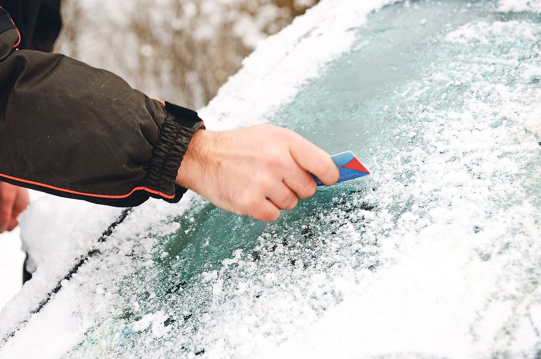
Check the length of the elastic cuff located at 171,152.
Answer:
Somewhere around 90mm.
